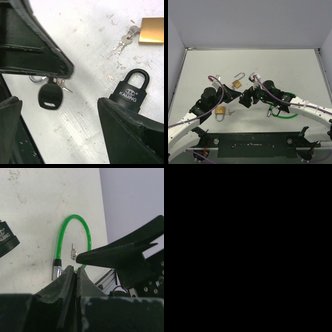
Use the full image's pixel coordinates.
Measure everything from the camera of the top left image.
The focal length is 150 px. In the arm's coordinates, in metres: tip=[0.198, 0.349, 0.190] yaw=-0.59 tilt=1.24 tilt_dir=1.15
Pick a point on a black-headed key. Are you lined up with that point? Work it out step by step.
Black-headed key: pixel (49, 97)
Going straight down, the gripper lands at: (60, 100)
Gap right in the picture ≈ -0.010 m
Gap up in the picture ≈ 0.003 m
Picture right, in the arm's axes = (cos(yaw), sin(yaw)) = (cos(-0.59), sin(-0.59)) = (0.831, -0.556)
Picture up, in the arm's axes = (-sin(yaw), cos(yaw)) = (0.556, 0.831)
Move = gap right × picture right + gap up × picture up = -0.010 × (0.831, -0.556) + 0.003 × (0.556, 0.831) = (-0.007, 0.008) m
Target = tip + move = (0.198, 0.349) + (-0.007, 0.008) = (0.191, 0.357) m
Distance to move = √((-0.007)² + 0.008²) = 0.011 m
Lined up (within 0.02 m)? 0.011 < 0.02, so yes
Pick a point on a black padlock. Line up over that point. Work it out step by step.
Black padlock: pixel (129, 92)
Going straight down, the gripper lands at: (60, 100)
Gap right in the picture ≈ 0.068 m
Gap up in the picture ≈ 0.038 m
Picture right, in the arm's axes = (cos(yaw), sin(yaw)) = (cos(-0.59), sin(-0.59)) = (0.831, -0.556)
Picture up, in the arm's axes = (-sin(yaw), cos(yaw)) = (0.556, 0.831)
Move = gap right × picture right + gap up × picture up = 0.068 × (0.831, -0.556) + 0.038 × (0.556, 0.831) = (0.078, -0.006) m
Target = tip + move = (0.198, 0.349) + (0.078, -0.006) = (0.276, 0.343) m
Distance to move = √(0.078² + (-0.006)²) = 0.078 m
Lined up before the move (within 0.02 m)? 0.078 ≥ 0.02, so no
